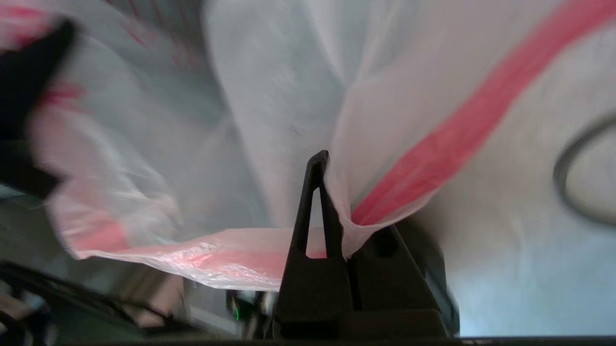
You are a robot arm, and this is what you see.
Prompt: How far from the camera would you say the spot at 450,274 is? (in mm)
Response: 737

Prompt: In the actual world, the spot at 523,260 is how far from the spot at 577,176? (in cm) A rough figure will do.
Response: 23

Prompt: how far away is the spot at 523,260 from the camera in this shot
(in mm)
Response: 651

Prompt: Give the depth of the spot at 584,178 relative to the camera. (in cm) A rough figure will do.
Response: 50

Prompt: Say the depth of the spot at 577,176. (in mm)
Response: 504

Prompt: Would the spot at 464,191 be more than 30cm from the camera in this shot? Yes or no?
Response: Yes

